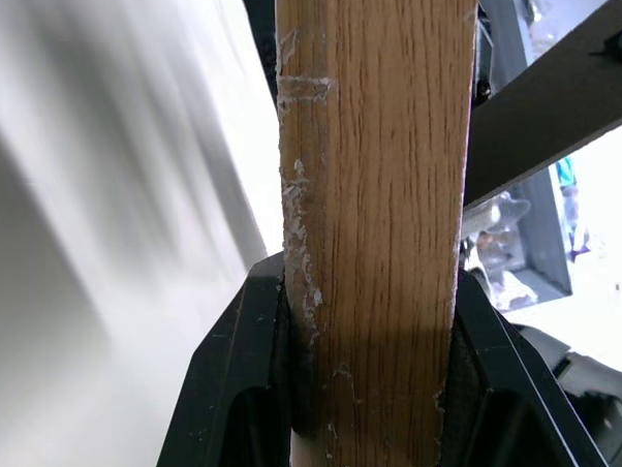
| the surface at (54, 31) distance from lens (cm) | 14.4 |
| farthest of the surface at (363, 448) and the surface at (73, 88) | surface at (73, 88) |
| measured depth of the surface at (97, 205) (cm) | 15.2 |
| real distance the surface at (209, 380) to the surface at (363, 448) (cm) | 3.1 |
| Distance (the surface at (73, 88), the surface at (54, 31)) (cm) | 2.0 |
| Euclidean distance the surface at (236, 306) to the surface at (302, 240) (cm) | 1.8 |
